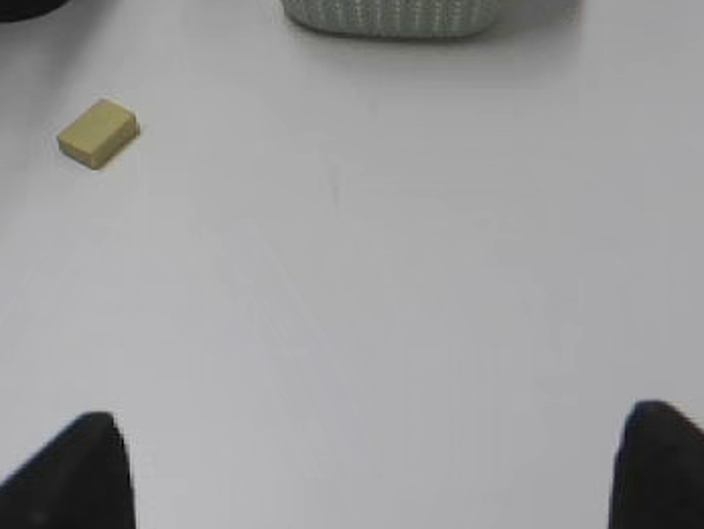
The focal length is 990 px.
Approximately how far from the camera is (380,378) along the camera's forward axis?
1.294 feet

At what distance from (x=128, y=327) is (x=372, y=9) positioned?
0.20m

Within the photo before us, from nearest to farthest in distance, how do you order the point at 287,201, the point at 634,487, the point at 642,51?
the point at 634,487 < the point at 287,201 < the point at 642,51

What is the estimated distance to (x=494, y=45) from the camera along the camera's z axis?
1.690 ft

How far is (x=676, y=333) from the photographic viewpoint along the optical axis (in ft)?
1.32

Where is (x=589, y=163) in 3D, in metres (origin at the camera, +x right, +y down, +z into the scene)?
(0.111, -0.047, 0.462)

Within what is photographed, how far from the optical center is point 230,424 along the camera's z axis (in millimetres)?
384

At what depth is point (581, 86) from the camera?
0.49m

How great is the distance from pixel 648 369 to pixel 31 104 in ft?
1.05

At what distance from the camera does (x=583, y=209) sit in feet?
1.46

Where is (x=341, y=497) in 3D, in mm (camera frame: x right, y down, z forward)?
(-4, 85, 363)

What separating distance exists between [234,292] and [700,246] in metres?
0.20

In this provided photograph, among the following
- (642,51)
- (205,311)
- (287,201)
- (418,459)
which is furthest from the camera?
(642,51)

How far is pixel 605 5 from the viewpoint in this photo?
0.53m

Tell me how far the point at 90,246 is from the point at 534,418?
206mm

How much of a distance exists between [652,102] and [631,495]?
0.41 metres

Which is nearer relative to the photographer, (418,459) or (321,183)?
(418,459)

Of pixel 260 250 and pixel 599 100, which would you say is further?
pixel 599 100

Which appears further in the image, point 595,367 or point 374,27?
point 374,27

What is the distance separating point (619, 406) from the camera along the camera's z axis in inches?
15.04

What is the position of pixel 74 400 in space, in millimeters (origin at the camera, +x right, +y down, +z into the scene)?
(-108, 53, 393)

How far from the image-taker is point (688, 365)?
0.39m

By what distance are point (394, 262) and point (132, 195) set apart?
126mm
